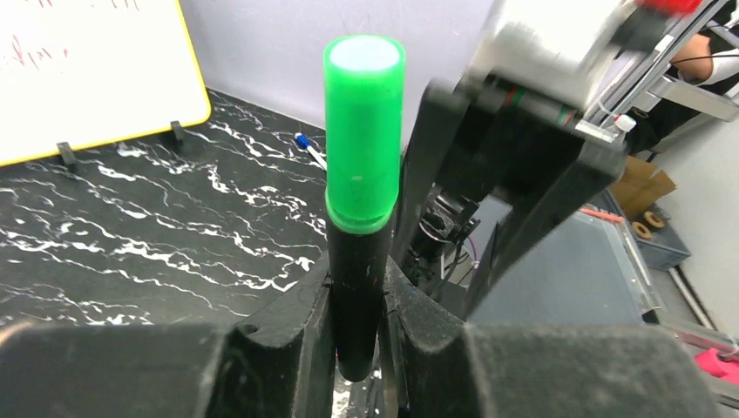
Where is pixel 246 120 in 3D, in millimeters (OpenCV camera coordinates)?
(-223, -176, 720)

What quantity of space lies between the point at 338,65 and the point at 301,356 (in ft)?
0.161

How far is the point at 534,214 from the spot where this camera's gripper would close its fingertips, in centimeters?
10.4

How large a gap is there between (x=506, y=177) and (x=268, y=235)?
416mm

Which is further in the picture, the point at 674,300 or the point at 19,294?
the point at 674,300

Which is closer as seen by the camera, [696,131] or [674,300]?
[674,300]

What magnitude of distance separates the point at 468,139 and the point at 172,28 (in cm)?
57.1

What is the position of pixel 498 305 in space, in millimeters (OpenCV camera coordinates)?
(224, 152, 617)

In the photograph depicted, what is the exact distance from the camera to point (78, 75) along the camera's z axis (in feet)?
1.685

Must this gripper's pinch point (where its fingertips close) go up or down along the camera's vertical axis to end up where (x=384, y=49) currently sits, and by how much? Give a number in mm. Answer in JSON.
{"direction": "up", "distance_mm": 46}

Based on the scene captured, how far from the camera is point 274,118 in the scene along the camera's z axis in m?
0.755

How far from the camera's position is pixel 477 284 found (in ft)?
0.771

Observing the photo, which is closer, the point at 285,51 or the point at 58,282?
the point at 58,282

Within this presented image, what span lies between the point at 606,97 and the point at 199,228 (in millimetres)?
737

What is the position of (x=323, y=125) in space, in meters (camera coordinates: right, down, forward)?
(-0.082, -0.183, 0.794)

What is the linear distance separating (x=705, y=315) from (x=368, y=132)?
2.857 metres

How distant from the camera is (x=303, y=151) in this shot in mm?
716

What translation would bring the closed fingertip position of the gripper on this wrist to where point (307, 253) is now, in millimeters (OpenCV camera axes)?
(-80, 43, 410)

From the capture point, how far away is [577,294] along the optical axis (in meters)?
0.699

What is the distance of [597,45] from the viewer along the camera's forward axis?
129 millimetres

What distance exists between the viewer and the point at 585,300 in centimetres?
69.4

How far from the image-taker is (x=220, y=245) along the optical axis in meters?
0.522

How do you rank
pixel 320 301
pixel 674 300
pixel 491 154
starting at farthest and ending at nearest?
pixel 674 300, pixel 491 154, pixel 320 301

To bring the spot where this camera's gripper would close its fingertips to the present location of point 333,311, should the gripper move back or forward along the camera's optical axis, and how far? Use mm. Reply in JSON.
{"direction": "back", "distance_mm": 38}

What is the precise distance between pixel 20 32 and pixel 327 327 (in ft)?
2.026

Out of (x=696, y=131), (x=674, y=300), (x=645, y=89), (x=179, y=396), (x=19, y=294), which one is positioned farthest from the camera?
(x=696, y=131)

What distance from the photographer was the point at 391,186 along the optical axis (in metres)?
0.079
